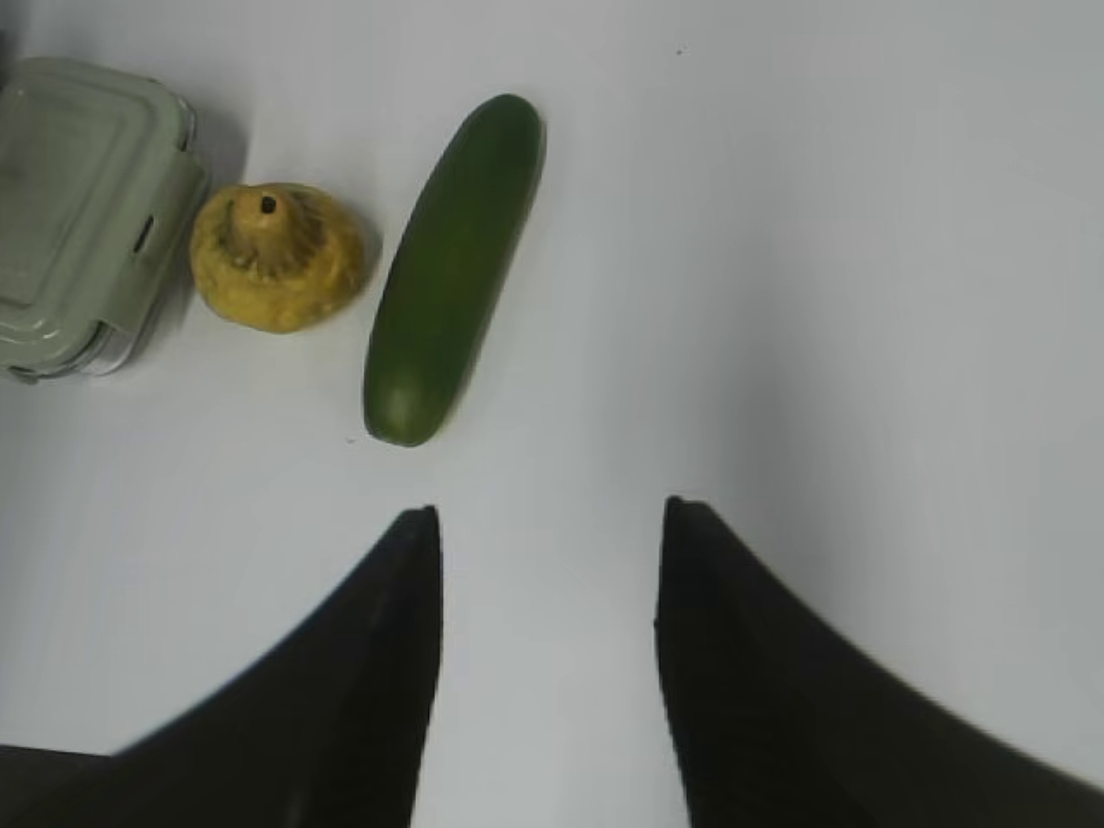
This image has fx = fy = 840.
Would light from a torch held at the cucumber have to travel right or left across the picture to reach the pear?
left
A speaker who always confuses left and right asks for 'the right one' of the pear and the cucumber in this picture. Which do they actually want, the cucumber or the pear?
the pear
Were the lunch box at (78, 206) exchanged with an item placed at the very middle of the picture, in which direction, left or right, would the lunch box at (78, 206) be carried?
right
